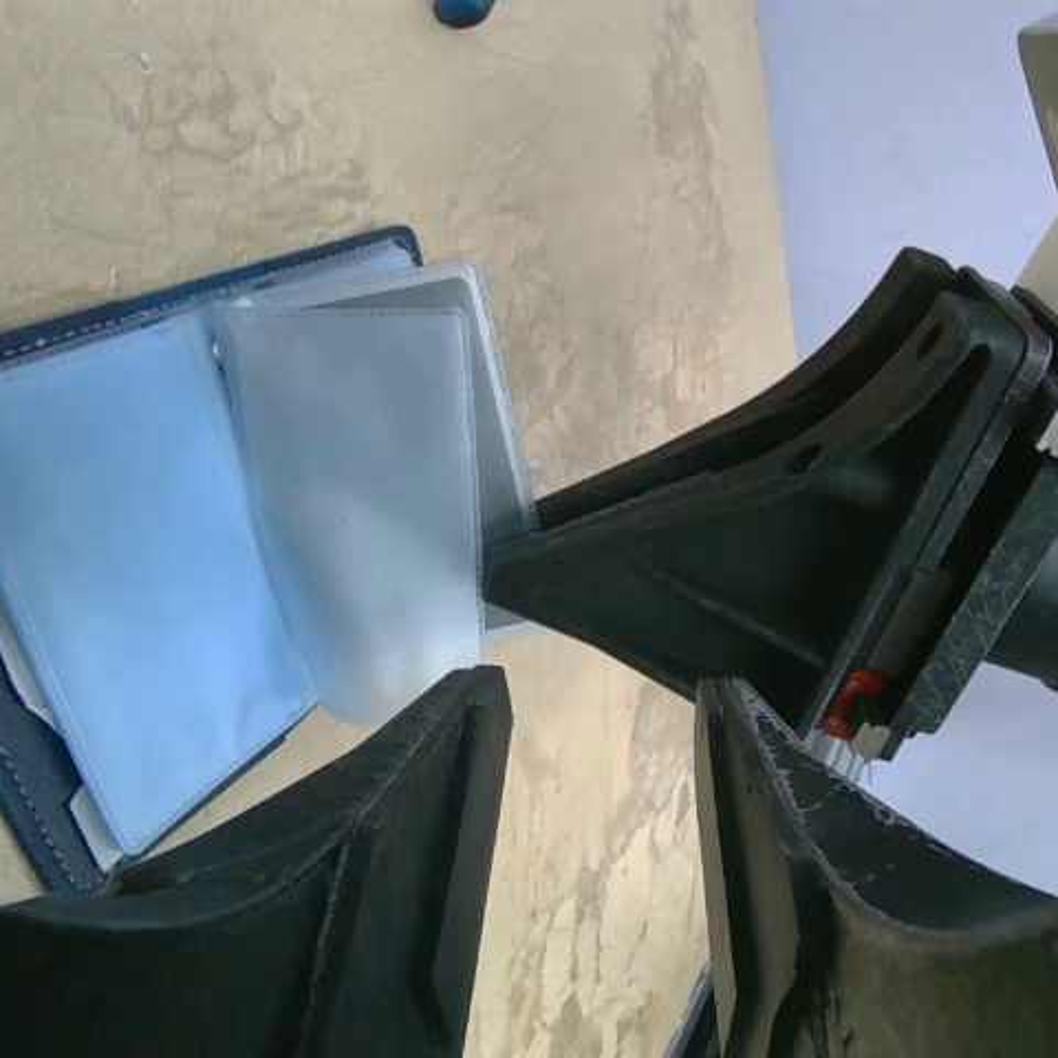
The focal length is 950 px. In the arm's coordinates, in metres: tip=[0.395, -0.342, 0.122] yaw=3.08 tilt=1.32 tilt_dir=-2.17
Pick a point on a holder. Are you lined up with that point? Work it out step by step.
Holder: pixel (100, 574)
Spot straight below the gripper: (174, 685)
Error right in the image ≈ -0.019 m
Error up in the image ≈ 0.021 m
Image right, in the arm's axes = (cos(yaw), sin(yaw)) = (cos(3.08), sin(3.08)) = (-0.998, 0.062)
Image up, in the arm's axes = (-sin(yaw), cos(yaw)) = (-0.062, -0.998)
Move = error right × image right + error up × image up = -0.019 × (-0.998, 0.062) + 0.021 × (-0.062, -0.998) = (0.018, -0.022) m
Goal = tip + move = (0.395, -0.342) + (0.018, -0.022) = (0.413, -0.364) m
Distance to move = √(0.018² + (-0.022)²) = 0.028 m
Lined up (within 0.02 m)? 0.028 ≥ 0.02, so no
